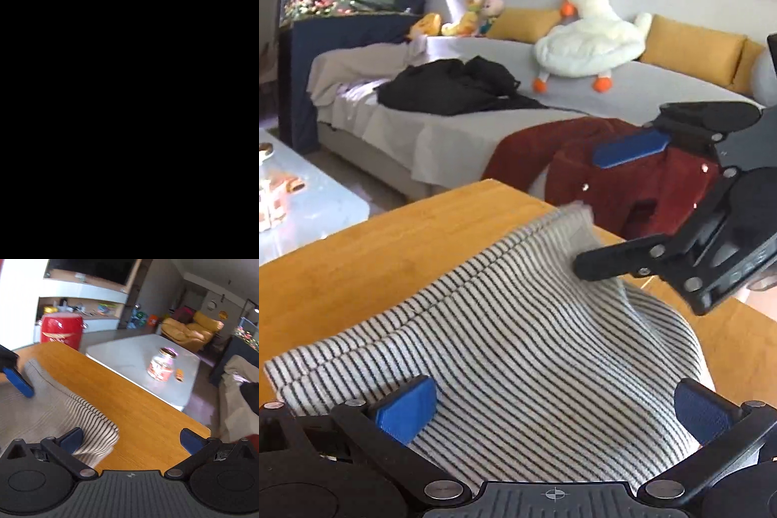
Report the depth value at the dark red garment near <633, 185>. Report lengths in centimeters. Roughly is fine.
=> 75 centimetres
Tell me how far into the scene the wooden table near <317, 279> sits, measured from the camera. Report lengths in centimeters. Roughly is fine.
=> 30 centimetres
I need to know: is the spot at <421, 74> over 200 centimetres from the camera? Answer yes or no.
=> no
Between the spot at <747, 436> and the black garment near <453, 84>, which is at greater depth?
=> the black garment near <453, 84>
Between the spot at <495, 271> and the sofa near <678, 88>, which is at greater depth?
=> the sofa near <678, 88>
